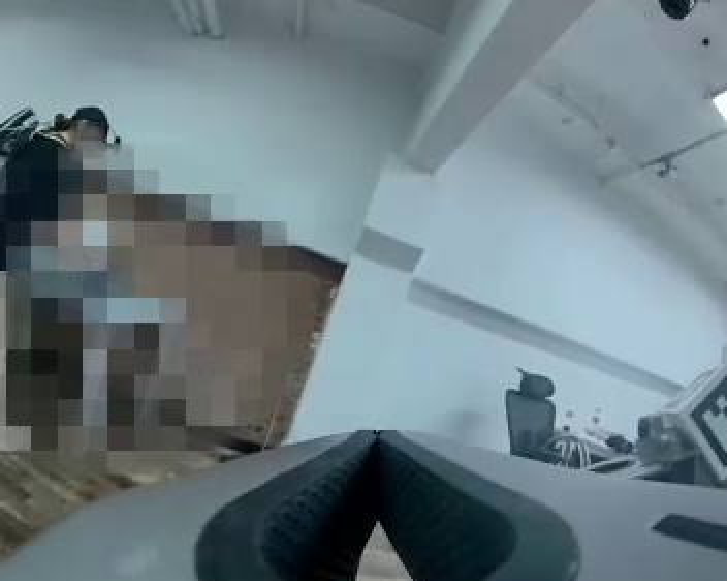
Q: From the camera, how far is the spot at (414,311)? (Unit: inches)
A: 85.7
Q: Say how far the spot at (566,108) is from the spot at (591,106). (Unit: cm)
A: 22.6
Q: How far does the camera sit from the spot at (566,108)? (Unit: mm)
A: 1975
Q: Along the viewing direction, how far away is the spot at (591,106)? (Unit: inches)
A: 75.8
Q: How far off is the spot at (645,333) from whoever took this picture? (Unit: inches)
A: 97.4
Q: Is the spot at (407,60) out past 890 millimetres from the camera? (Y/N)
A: Y.
